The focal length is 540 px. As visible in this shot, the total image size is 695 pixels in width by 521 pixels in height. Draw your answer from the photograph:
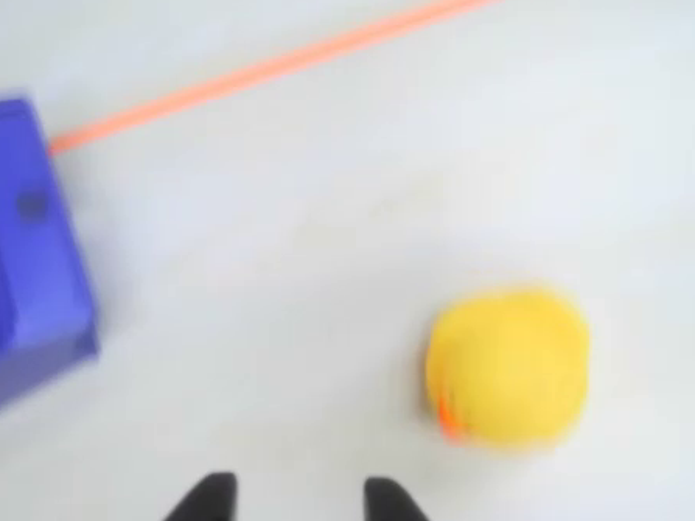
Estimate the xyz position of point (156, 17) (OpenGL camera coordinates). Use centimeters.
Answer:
(-8.8, 11.0, -25.4)

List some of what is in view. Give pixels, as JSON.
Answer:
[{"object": "yellow duck", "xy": [509, 366]}]

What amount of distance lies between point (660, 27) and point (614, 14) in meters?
0.02

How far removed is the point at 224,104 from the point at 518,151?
0.12m

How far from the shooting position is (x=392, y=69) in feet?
0.78

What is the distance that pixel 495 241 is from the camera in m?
0.22

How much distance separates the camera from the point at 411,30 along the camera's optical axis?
241 mm

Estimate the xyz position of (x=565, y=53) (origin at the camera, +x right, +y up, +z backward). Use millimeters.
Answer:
(81, 77, -233)

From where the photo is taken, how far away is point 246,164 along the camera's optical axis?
23.6 cm

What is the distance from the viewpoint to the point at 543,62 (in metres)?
0.23

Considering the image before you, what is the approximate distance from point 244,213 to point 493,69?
11.2cm

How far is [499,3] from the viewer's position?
0.24 meters

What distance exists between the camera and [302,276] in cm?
22.3

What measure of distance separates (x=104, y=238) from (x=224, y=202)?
0.191 feet

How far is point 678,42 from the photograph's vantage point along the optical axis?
23.0 cm
